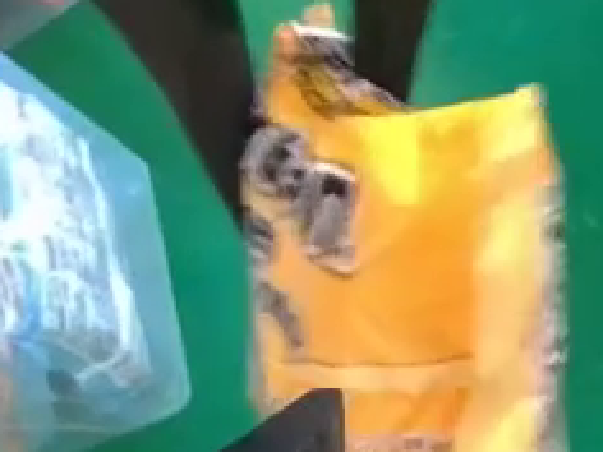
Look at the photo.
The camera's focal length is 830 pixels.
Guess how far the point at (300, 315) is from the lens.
14.1 cm
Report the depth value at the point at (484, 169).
12.0 cm
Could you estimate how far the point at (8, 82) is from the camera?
38.5 cm
